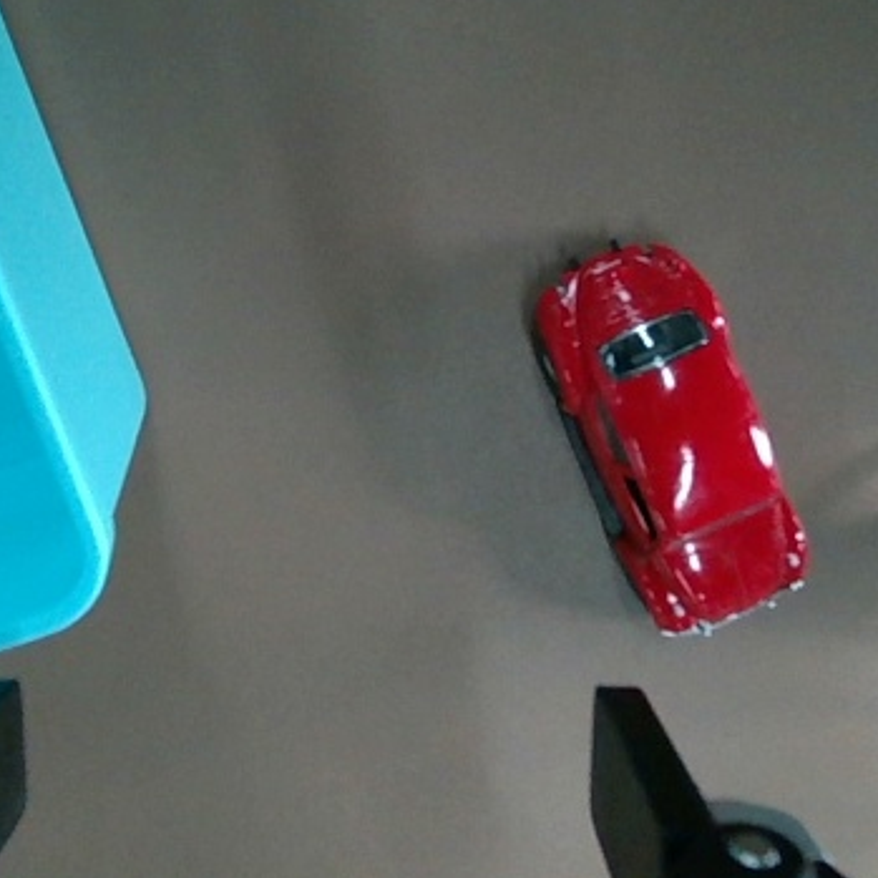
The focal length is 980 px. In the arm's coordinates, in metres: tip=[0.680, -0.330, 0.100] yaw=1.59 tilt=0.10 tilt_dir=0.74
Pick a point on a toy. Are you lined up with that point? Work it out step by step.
Toy: at (635, 348)
Spot straight below the gripper: (312, 496)
Gap right in the picture ≈ 0.080 m
Gap up in the picture ≈ 0.045 m
Picture right, in the arm's axes = (cos(yaw), sin(yaw)) = (cos(1.59), sin(1.59)) = (-0.019, 1.000)
Picture up, in the arm's axes = (-sin(yaw), cos(yaw)) = (-1.000, -0.019)
Move = gap right × picture right + gap up × picture up = 0.080 × (-0.019, 1.000) + 0.045 × (-1.000, -0.019) = (-0.047, 0.079) m
New position = tip + move = (0.680, -0.330) + (-0.047, 0.079) = (0.633, -0.251) m
Distance to move = √((-0.047)² + 0.079²) = 0.092 m
Lined up (within 0.02 m)? 0.092 ≥ 0.02, so no
